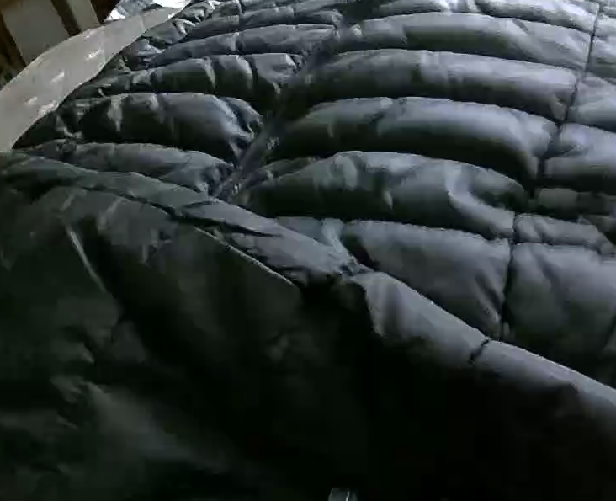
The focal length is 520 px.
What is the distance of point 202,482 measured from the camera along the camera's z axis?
4.93 inches

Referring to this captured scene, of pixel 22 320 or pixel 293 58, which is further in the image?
pixel 293 58

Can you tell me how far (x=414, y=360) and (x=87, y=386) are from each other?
0.094 metres

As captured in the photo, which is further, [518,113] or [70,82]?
[70,82]

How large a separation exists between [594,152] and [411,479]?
0.504ft

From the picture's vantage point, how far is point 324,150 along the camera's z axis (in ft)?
0.791

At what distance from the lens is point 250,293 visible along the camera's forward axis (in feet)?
0.436

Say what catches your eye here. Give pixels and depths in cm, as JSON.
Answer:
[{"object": "coat", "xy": [411, 183], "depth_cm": 19.7}]

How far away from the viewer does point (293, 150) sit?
251 millimetres

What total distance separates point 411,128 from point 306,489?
0.526 feet

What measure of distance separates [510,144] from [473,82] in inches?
2.06

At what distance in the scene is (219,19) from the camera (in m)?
0.388

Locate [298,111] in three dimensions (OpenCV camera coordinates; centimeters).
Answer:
(-0.7, -7.6, 27.3)

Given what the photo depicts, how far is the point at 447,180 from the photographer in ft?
0.635

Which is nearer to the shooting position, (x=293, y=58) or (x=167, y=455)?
(x=167, y=455)

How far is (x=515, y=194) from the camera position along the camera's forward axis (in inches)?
7.35

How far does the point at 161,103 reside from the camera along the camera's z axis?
301 millimetres

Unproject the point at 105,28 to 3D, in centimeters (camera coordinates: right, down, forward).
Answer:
(-27.5, -30.6, 60.8)
